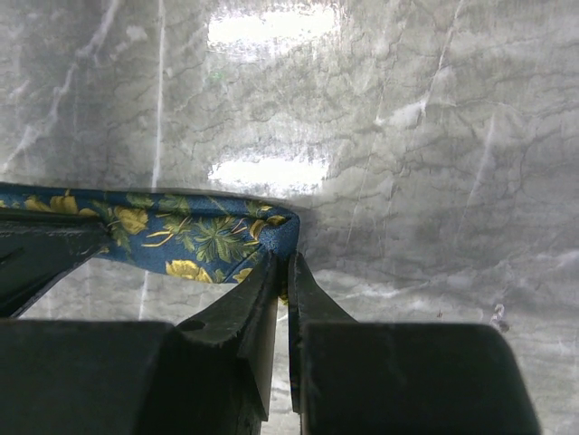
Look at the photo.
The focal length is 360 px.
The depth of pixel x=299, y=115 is 13cm.
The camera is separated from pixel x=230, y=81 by 13cm.
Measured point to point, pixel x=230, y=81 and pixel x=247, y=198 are 5cm apart.
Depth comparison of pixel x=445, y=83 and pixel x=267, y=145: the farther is pixel x=267, y=145.
